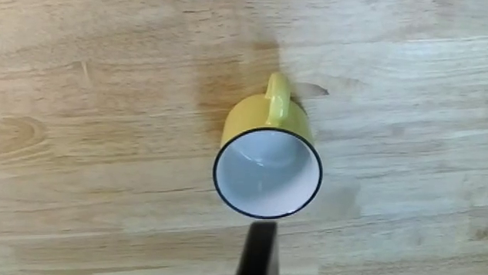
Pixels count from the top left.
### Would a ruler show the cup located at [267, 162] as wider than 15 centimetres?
No

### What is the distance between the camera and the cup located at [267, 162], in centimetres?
57.0 centimetres

